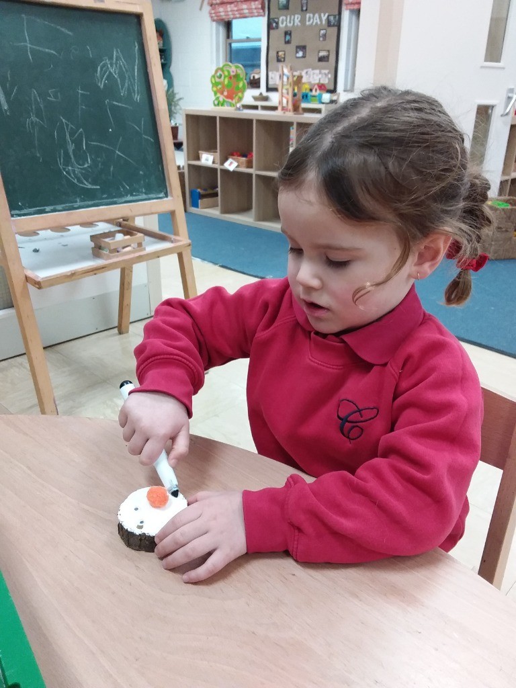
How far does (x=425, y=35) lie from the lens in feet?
10.3

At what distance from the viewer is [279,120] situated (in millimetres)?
4043

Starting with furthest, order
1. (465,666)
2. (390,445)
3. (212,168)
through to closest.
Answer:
(212,168), (390,445), (465,666)

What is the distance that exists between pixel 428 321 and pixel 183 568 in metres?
0.42

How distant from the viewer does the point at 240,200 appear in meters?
4.91

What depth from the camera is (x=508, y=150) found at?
4082 mm

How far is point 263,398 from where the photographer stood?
2.63 feet

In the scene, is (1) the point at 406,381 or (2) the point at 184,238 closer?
(1) the point at 406,381

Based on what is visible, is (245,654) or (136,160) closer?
(245,654)

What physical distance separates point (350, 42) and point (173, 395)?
500 centimetres

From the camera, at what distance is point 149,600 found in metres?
0.49

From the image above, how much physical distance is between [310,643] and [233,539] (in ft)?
0.41

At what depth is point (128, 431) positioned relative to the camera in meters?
0.66

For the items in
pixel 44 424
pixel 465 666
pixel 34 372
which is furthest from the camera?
pixel 34 372

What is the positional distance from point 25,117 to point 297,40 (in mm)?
4279

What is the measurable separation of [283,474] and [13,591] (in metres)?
0.31

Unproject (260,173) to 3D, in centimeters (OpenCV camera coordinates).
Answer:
(2, -135, 429)

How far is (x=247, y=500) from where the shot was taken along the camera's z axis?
57 centimetres

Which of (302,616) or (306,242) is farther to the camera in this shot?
(306,242)

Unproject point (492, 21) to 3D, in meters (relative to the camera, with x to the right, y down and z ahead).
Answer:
(1.57, -2.15, 3.64)

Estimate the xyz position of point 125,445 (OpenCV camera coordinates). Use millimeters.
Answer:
(-170, 131, 699)

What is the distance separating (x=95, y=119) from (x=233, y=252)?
1987 mm

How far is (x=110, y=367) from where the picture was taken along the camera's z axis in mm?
2230
